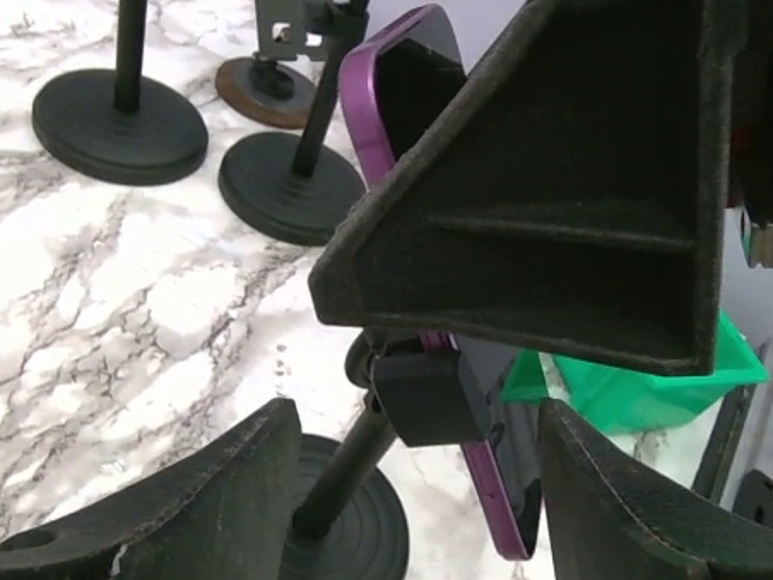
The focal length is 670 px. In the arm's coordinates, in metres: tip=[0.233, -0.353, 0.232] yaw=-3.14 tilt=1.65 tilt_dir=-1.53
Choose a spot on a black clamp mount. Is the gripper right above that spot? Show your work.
Black clamp mount: pixel (346, 551)
Where the gripper would land: (418, 414)
Offset right in the picture ≈ 0.037 m, after correcting for the viewing angle (in raw pixels, the point is left of the landing spot)
Offset up in the picture ≈ 0.068 m, after correcting for the viewing angle (in raw pixels, the point is below the landing spot)
Picture right, in the arm's axes = (cos(yaw), sin(yaw)) = (cos(-3.14), sin(-3.14)) = (-1.000, -0.002)
Picture up, in the arm's axes = (-sin(yaw), cos(yaw)) = (0.002, -1.000)
Move = offset right × picture right + offset up × picture up = 0.037 × (-1.000, -0.002) + 0.068 × (0.002, -1.000) = (-0.037, -0.068) m
Goal = tip + move = (0.233, -0.353) + (-0.037, -0.068) = (0.196, -0.421) m
Length of the move = √((-0.037)² + (-0.068)²) = 0.077 m
Lined up (within 0.02 m)? 0.077 ≥ 0.02, so no
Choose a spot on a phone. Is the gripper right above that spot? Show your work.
Phone: pixel (399, 81)
Where the gripper would land: (418, 414)
Offset right in the picture ≈ -0.026 m
Offset up in the picture ≈ 0.042 m
Picture right, in the arm's axes = (cos(yaw), sin(yaw)) = (cos(-3.14), sin(-3.14)) = (-1.000, -0.002)
Picture up, in the arm's axes = (-sin(yaw), cos(yaw)) = (0.002, -1.000)
Move = offset right × picture right + offset up × picture up = -0.026 × (-1.000, -0.002) + 0.042 × (0.002, -1.000) = (0.026, -0.042) m
Goal = tip + move = (0.233, -0.353) + (0.026, -0.042) = (0.259, -0.395) m
Length of the move = √(0.026² + (-0.042)²) = 0.049 m
Lined up (within 0.02 m)? 0.049 ≥ 0.02, so no
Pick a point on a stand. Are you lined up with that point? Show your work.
Stand: pixel (91, 124)
Where the gripper would land: (418, 414)
Offset right in the picture ≈ -0.174 m
Offset up in the picture ≈ 0.321 m
Picture right, in the arm's axes = (cos(yaw), sin(yaw)) = (cos(-3.14), sin(-3.14)) = (-1.000, -0.002)
Picture up, in the arm's axes = (-sin(yaw), cos(yaw)) = (0.002, -1.000)
Move = offset right × picture right + offset up × picture up = -0.174 × (-1.000, -0.002) + 0.321 × (0.002, -1.000) = (0.175, -0.321) m
Goal = tip + move = (0.233, -0.353) + (0.175, -0.321) = (0.408, -0.674) m
Length of the move = √(0.175² + (-0.321)²) = 0.366 m
Lined up (within 0.02 m)? 0.366 ≥ 0.02, so no
